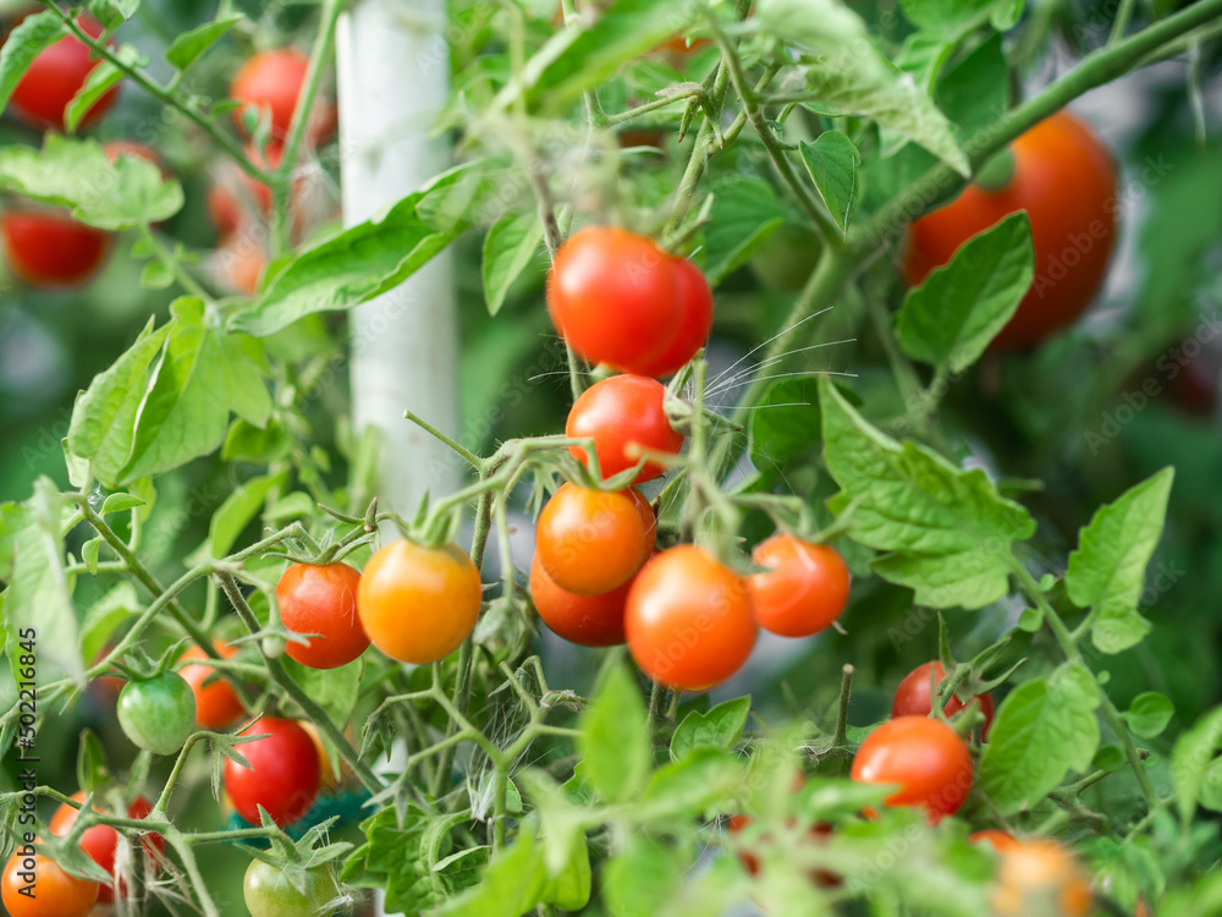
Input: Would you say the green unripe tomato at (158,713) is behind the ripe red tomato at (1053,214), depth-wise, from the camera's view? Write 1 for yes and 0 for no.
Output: 0
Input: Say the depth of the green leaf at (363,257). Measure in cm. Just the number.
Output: 37.7
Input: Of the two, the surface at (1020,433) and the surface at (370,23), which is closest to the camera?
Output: surface at (370,23)
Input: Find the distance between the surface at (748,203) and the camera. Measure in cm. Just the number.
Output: 42.0
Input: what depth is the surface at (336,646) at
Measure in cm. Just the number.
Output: 33.1
